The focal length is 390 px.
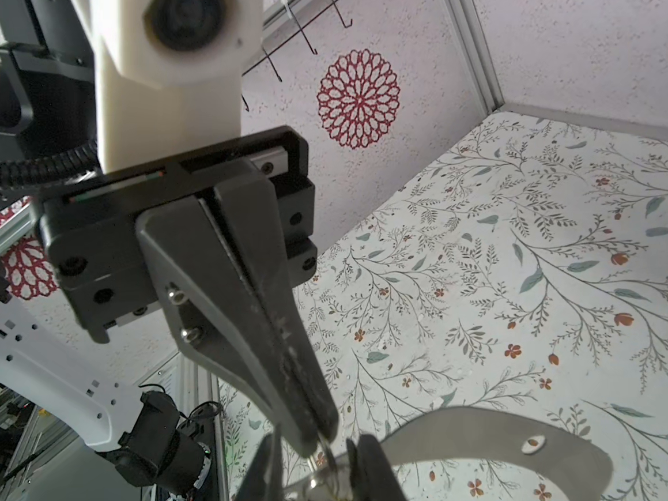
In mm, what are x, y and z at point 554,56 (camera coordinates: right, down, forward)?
(353, -292, 621)

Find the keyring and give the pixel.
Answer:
(489, 439)

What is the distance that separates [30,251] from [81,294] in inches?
26.83

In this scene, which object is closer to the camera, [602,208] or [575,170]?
[602,208]

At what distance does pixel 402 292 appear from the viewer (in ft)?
1.882

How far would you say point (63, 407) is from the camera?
0.403 meters

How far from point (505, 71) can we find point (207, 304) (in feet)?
2.613

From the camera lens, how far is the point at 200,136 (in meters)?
0.141

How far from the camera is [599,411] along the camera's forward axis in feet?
1.158

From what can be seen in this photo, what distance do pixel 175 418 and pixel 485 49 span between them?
78.8 centimetres

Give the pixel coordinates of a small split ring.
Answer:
(310,492)

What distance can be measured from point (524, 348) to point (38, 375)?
503mm

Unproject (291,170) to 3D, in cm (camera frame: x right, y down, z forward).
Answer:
(-1.8, -3.3, 16.6)

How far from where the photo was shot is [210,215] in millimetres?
123

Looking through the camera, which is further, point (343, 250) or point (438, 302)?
point (343, 250)

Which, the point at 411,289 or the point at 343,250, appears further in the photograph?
the point at 343,250

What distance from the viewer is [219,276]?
0.375 feet

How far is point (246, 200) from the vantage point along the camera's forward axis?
0.128 m

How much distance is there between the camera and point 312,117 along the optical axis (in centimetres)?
71.7
